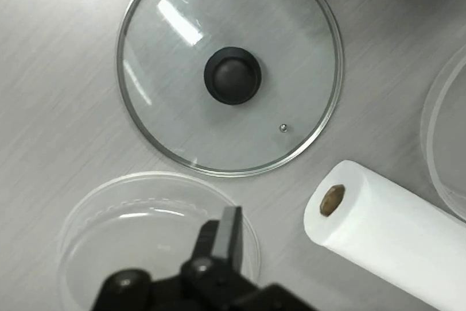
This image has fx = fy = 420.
If this photo were mirrored horizontally, would the white paper roll appear to the right or left of the lid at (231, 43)?
Answer:
left
From which side of the photo should a sideways-moving cover start so that the white paper roll stays visible longer than the black knob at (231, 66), left or right?
Answer:
left
If you spun the picture half a turn, which of the white paper roll or the lid would sit higher in the frame?
Answer:
the white paper roll
